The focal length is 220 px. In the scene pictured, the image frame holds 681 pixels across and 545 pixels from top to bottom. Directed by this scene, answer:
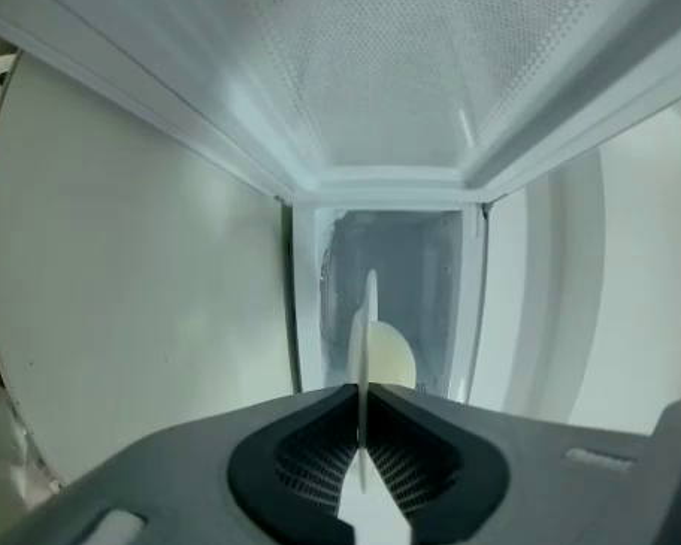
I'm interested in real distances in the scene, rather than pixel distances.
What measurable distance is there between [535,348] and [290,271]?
2.511 feet

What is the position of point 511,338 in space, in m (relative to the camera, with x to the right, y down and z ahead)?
(0.515, 0.202, 0.555)

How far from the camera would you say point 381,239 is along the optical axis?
19.84 inches

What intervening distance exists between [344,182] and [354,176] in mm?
13

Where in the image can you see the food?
(396,356)

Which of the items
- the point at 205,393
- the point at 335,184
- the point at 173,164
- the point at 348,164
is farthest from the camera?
the point at 335,184

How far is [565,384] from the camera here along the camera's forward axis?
1.478 feet

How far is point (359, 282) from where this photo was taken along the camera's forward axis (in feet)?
1.723

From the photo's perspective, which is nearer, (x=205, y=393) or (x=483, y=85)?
(x=483, y=85)

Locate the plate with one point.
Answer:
(369,332)

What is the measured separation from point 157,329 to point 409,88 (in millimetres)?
183

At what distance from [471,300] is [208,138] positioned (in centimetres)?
29.3

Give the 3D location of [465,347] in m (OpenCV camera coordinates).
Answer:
(0.158, 0.096, 0.253)

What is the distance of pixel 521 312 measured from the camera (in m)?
0.542

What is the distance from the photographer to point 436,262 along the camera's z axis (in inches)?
16.50

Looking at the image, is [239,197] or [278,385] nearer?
[239,197]

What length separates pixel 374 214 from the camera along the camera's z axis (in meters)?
0.440

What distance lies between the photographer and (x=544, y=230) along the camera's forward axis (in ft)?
1.657

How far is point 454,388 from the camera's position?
0.262 meters
